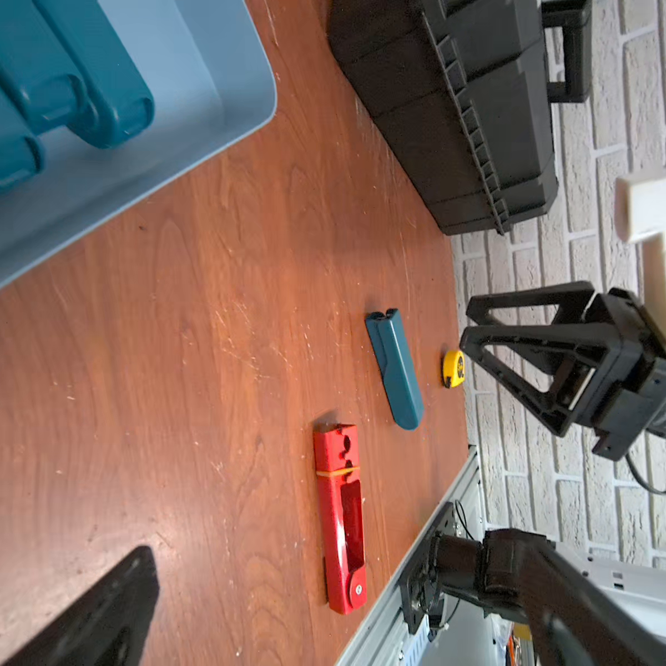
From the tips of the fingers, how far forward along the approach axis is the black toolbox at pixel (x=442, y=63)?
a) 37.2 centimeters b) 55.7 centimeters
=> a)
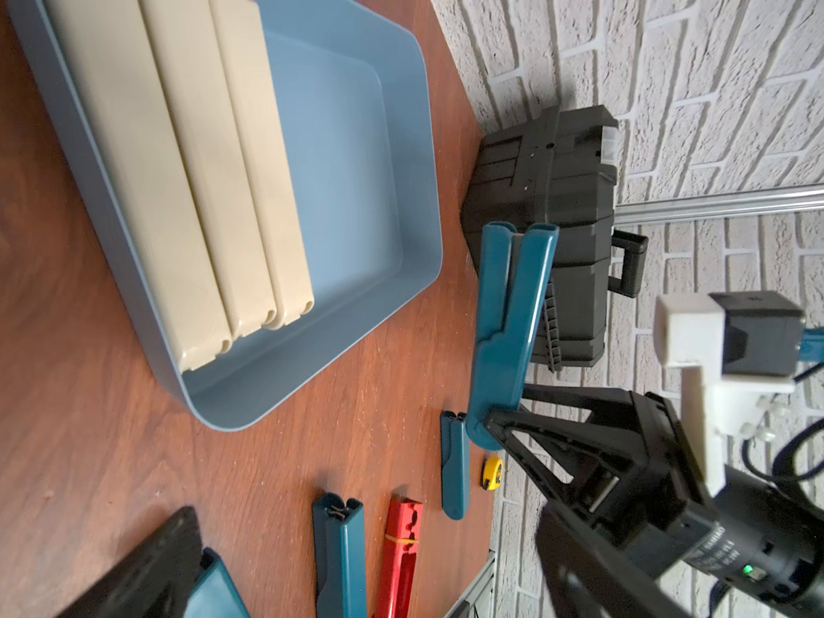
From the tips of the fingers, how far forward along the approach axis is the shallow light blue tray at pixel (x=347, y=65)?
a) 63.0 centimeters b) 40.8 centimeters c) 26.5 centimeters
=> c)
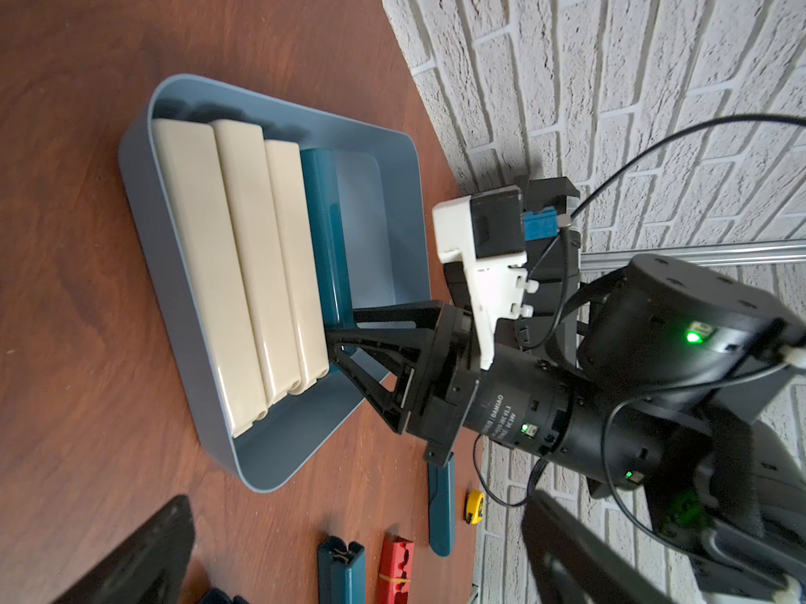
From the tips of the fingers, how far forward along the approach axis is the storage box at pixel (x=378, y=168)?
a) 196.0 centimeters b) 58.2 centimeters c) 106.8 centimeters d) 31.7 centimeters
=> d)
